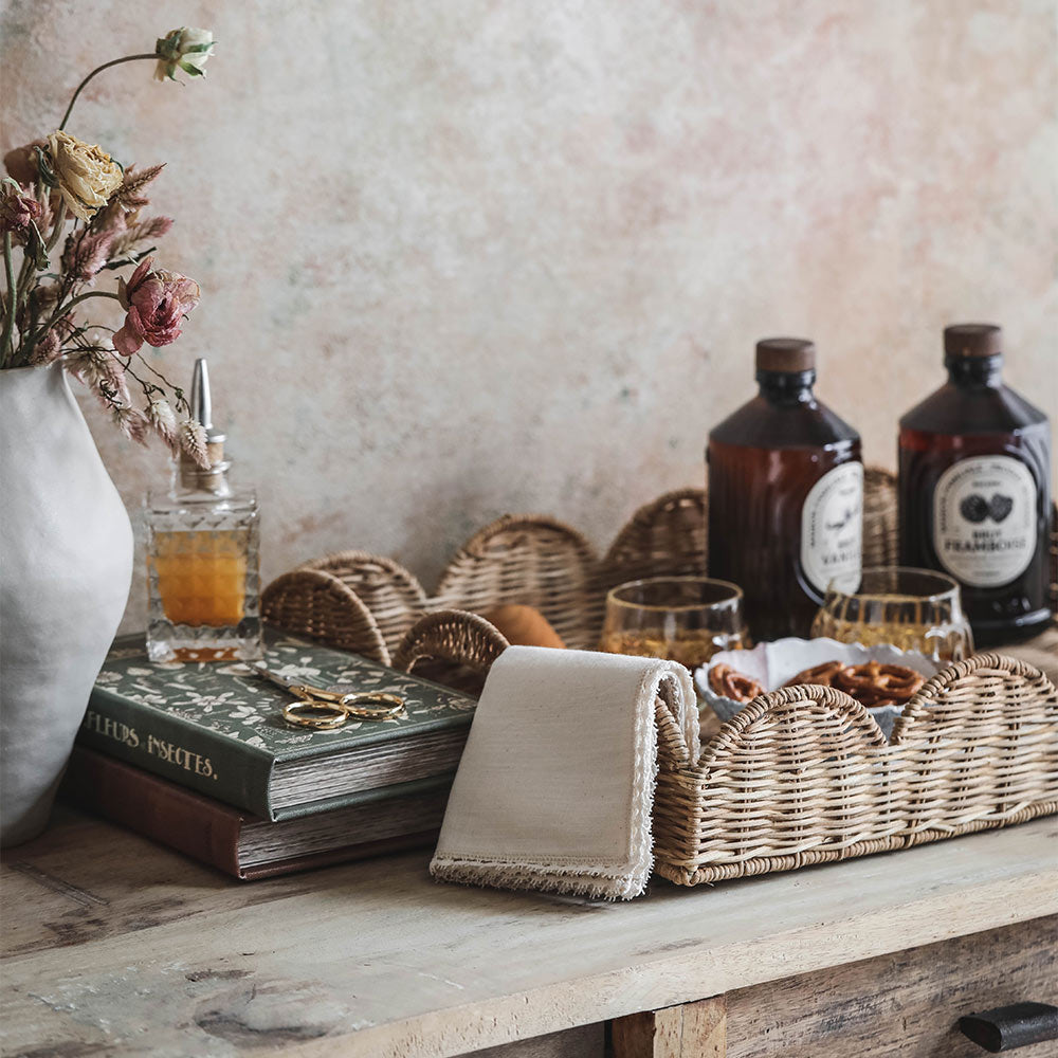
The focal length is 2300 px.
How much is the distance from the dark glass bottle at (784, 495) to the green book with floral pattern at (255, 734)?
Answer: ~0.523 m
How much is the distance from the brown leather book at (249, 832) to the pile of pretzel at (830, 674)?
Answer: ~0.431 m
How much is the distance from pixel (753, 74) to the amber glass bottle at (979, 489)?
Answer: ~0.428 m
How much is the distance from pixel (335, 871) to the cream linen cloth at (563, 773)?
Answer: ~0.162 m
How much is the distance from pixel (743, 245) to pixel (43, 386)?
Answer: ~0.764 m
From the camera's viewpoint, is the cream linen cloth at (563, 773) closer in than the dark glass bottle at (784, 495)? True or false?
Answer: true
